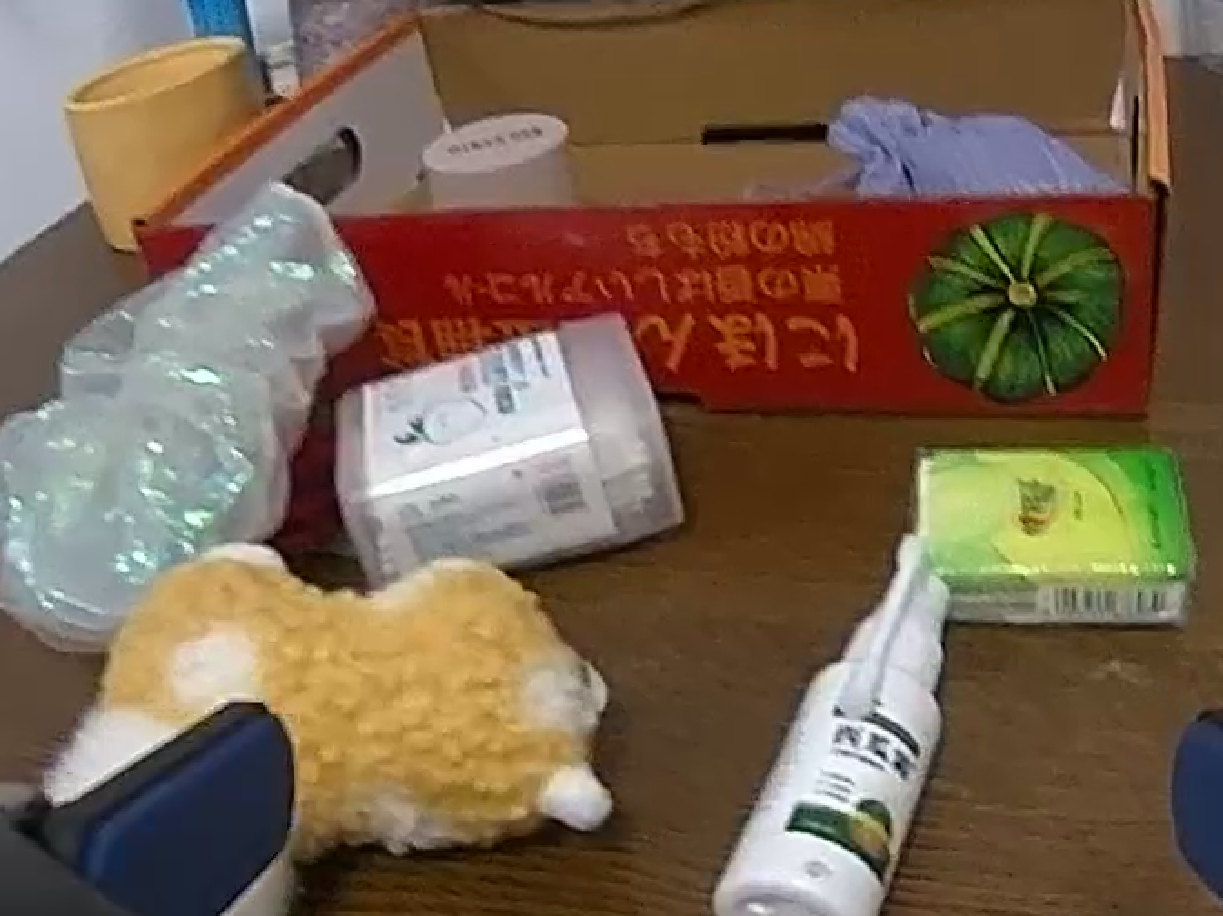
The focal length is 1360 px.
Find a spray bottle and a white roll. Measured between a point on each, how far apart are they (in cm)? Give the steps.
Spray bottle: pixel (838, 796), depth ≈ 23.7 cm
White roll: pixel (497, 164), depth ≈ 47.0 cm
Difference across the image ≈ 18.6 cm
Depth difference = 47.0 - 23.7 = 23.3 cm
Total distance = sqrt(difference across the image^2 + depth difference^2) = sqrt(18.6^2 + 23.3^2) = 29.8 cm
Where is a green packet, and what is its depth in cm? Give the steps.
Pixel: (1056, 537)
Edge pixels: (918, 536), (1191, 536)
Apparent size = 1191 - 918 = 273 px
Real size ≈ 6.4 cm
Depth = focal length * real size / apparent size = 1360 * 6.4 / 273 = 31.9 cm
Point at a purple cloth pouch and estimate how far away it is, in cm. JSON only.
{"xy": [956, 151], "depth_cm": 46.0}
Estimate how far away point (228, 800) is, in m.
0.113
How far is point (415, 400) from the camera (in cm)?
34.9
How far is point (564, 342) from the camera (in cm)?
36.5
